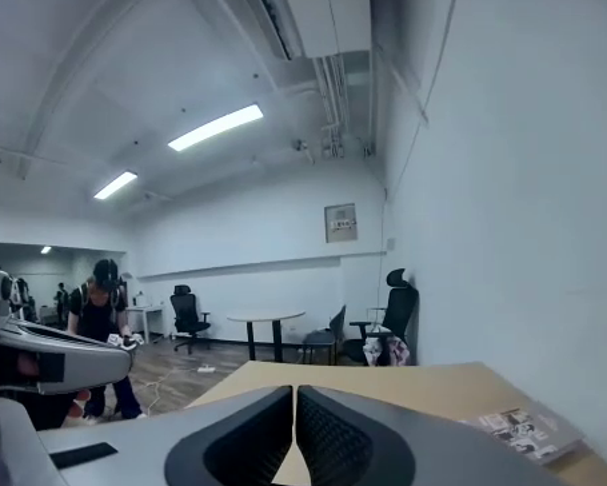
Check whether point (258, 126) lies at a greater depth than point (128, 216). Return a boolean.
False

what is distance of point (160, 361) to the camera
A rough figure will do.
Its depth is about 2.3 meters.

Camera distance of point (244, 172)? A rough figure will do.
3.6 meters or so.

i need the depth for point (206, 164)
A rough figure will do.
It's 3.3 meters away.

Determine whether point (183, 273) is positioned at a distance of less than 2 meters from the camera. Return a boolean.
False

